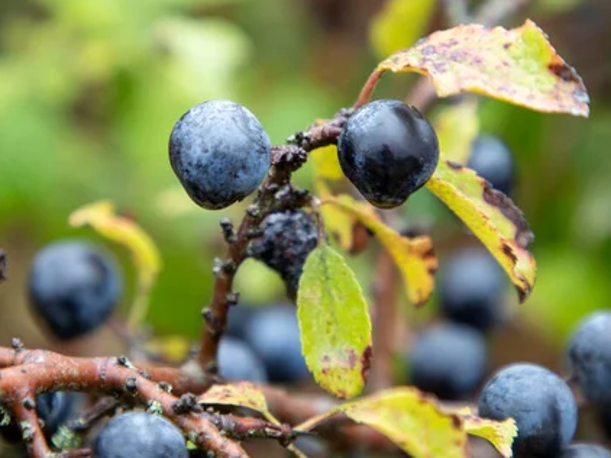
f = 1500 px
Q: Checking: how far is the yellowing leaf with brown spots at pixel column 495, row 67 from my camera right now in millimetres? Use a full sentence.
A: The distance from the camera to the yellowing leaf with brown spots at pixel column 495, row 67 is 183 mm.
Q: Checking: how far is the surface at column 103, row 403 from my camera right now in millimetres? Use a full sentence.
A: The estimated depth of the surface at column 103, row 403 from the camera is 191 mm.
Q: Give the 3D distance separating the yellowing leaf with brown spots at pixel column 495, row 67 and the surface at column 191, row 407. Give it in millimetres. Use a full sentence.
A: The yellowing leaf with brown spots at pixel column 495, row 67 and the surface at column 191, row 407 sit about 55 mm from each other.
